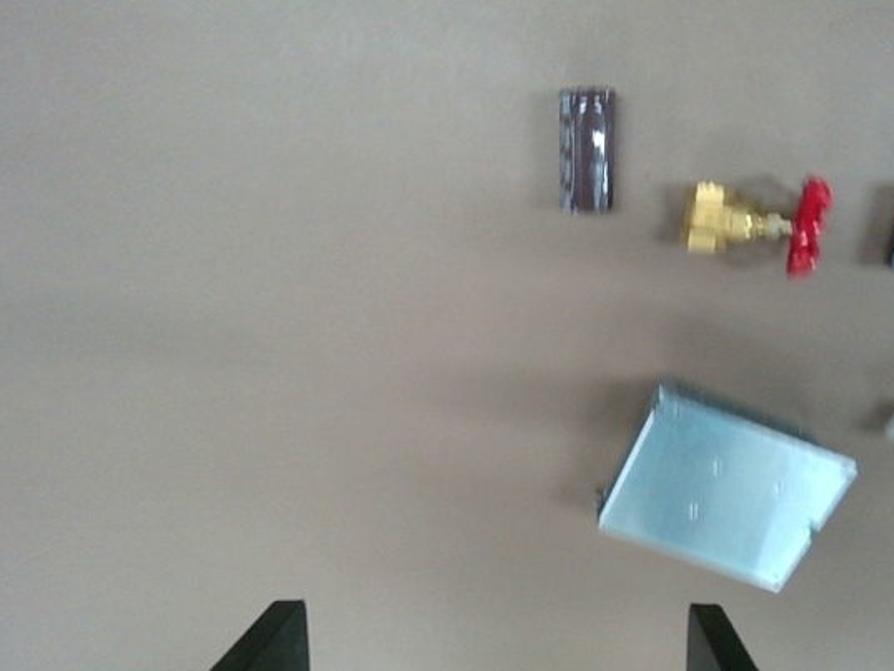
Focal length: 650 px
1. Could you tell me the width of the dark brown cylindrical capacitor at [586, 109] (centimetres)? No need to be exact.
~3 centimetres.
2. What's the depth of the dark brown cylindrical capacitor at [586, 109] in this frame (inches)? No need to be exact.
~13 inches.
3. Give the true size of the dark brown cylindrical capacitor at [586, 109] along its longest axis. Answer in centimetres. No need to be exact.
~6 centimetres.
